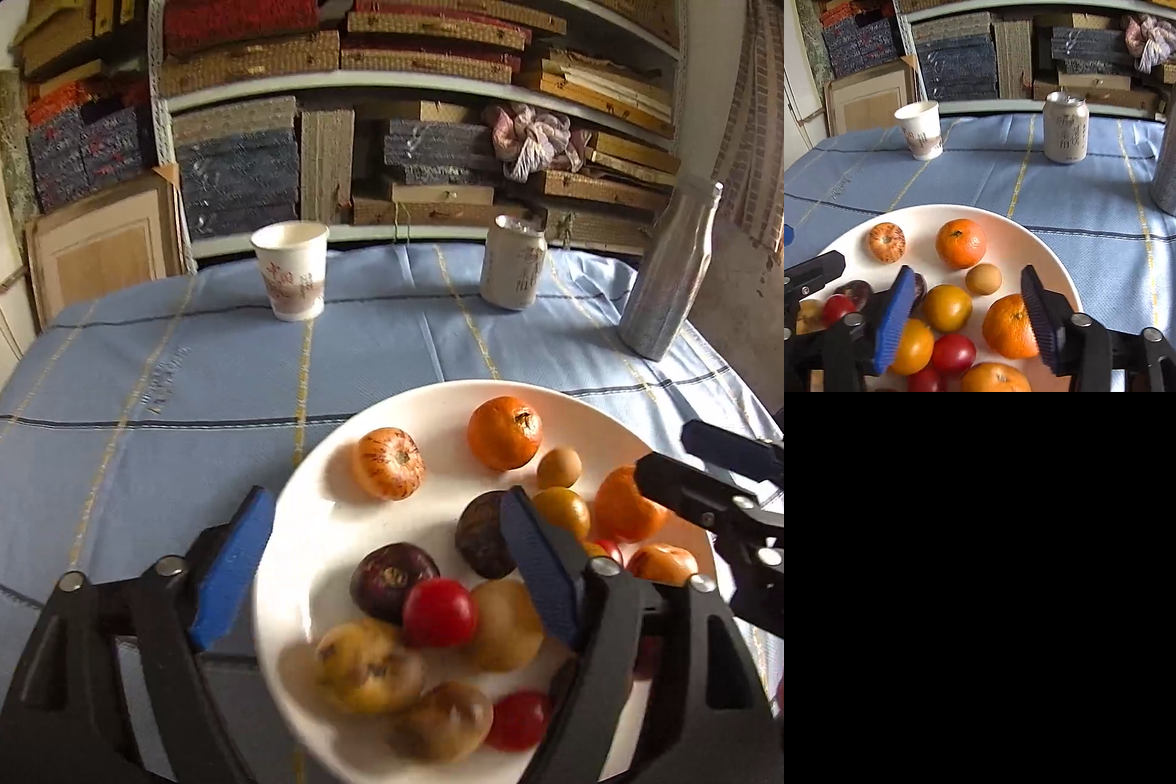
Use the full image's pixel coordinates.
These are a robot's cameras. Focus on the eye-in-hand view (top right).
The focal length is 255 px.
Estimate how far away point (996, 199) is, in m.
0.307
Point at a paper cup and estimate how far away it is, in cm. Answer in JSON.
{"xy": [922, 134], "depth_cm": 38.1}
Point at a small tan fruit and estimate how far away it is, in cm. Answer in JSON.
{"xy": [984, 278], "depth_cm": 19.3}
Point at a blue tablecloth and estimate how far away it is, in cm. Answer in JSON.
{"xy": [1112, 206], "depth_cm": 26.4}
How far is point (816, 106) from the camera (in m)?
1.281
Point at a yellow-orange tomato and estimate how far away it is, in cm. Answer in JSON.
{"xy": [947, 307], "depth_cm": 16.7}
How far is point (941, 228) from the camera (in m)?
0.222
